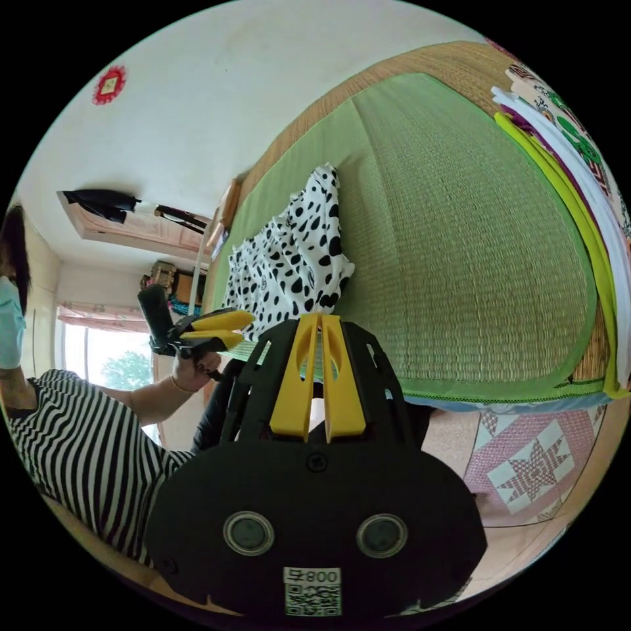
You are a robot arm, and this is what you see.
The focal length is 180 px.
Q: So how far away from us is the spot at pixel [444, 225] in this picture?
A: ~173 millimetres.
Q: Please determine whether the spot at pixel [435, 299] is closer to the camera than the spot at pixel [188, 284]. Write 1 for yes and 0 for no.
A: 1
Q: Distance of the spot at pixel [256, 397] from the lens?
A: ~68 millimetres.
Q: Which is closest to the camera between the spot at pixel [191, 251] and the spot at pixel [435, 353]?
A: The spot at pixel [435, 353].
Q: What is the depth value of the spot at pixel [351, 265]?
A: ~258 millimetres.
